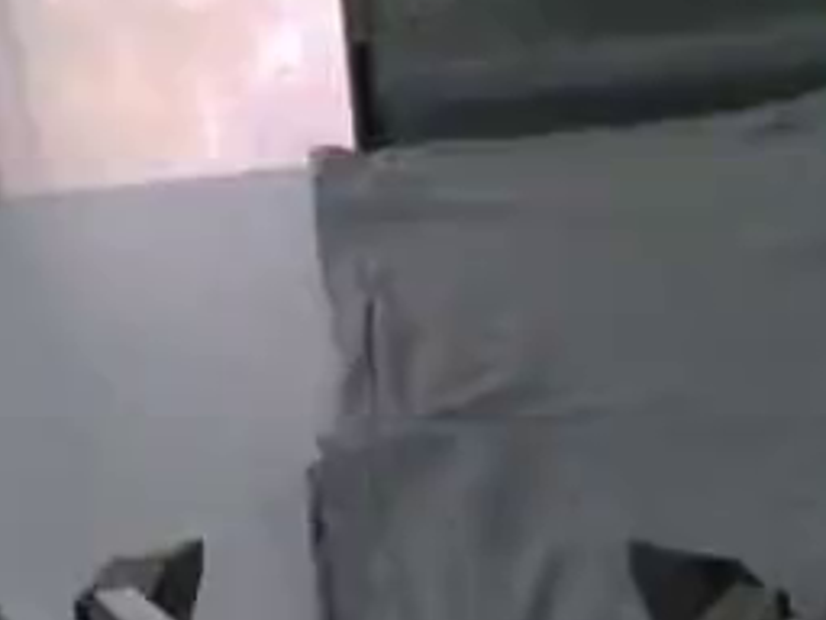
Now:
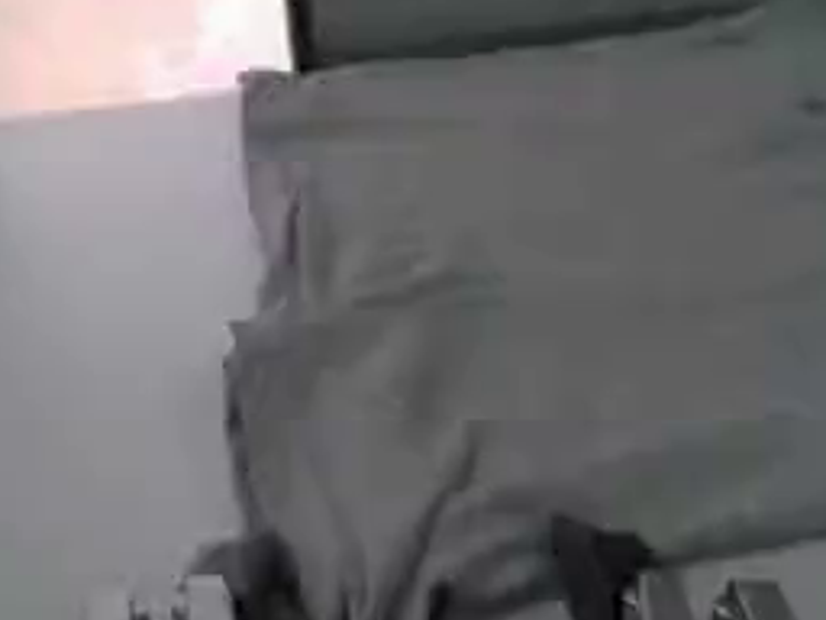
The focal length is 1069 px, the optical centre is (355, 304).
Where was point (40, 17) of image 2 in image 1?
[103, 57]
